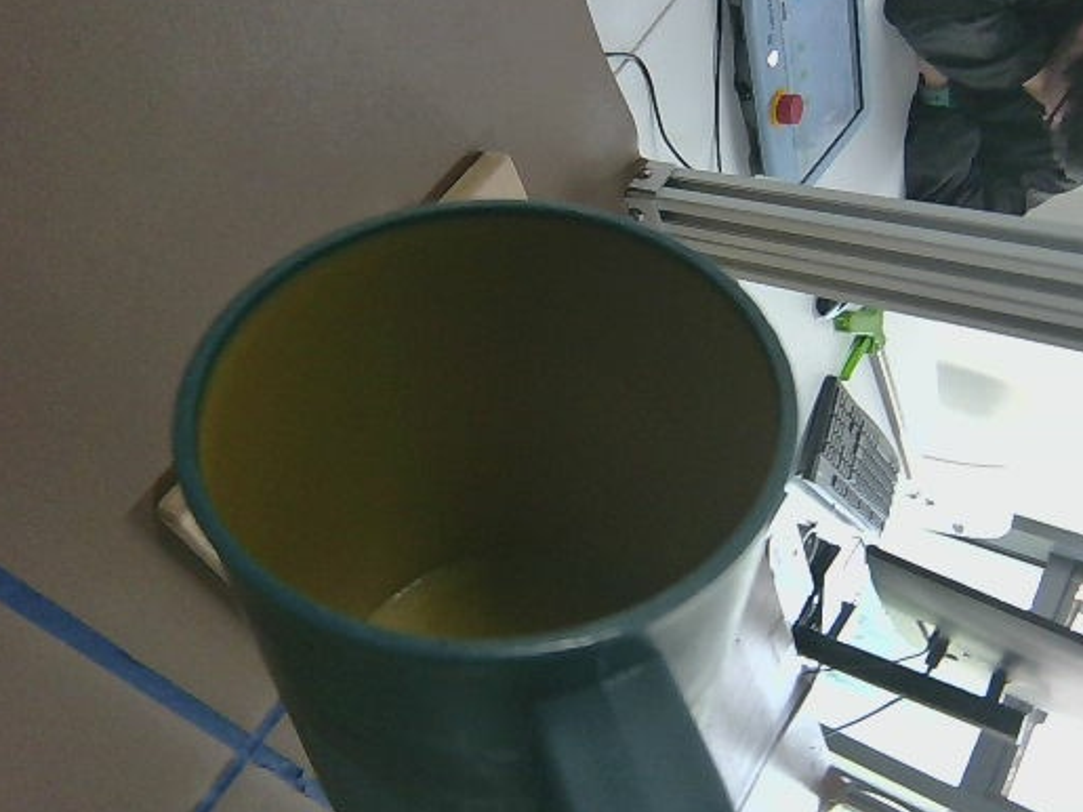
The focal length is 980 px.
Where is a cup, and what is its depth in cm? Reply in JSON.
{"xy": [461, 655], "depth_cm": 9.3}
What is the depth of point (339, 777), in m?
0.12
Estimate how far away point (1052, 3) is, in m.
1.12
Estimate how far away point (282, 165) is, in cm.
40.9
